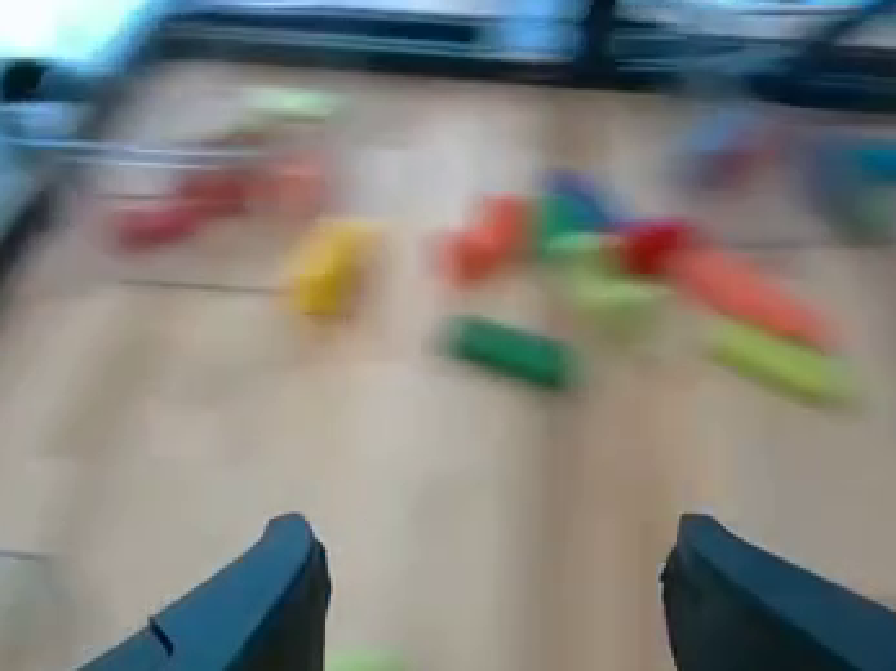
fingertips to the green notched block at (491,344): 36 centimetres
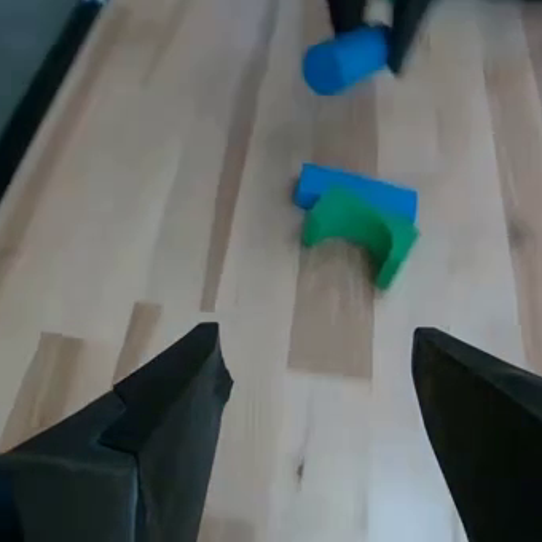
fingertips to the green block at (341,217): 20 centimetres
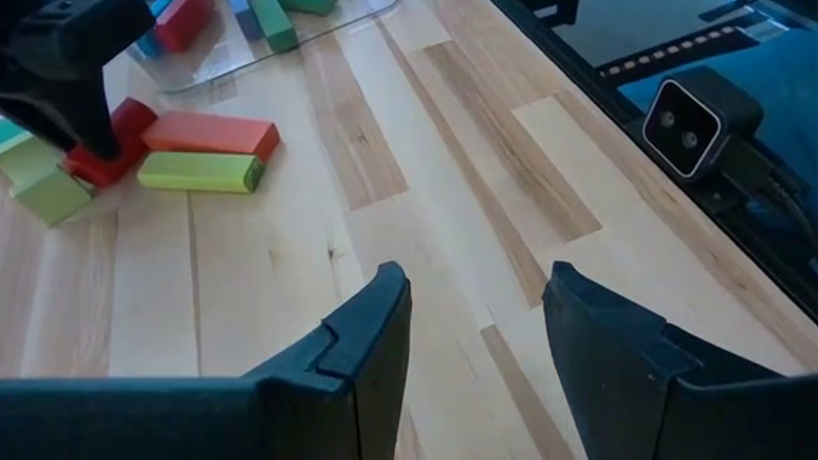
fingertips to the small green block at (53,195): 30 centimetres
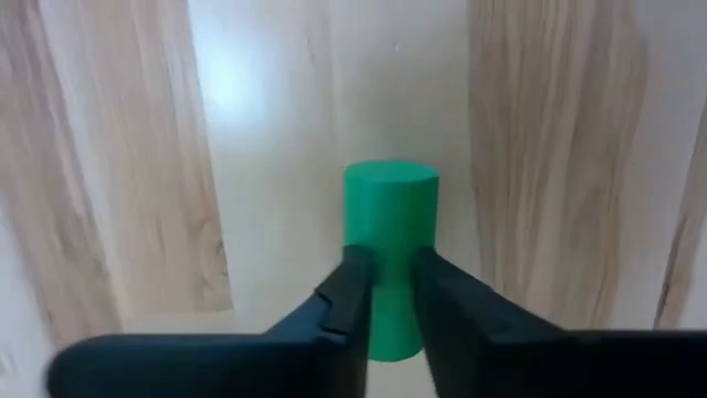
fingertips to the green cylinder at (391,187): 3 centimetres
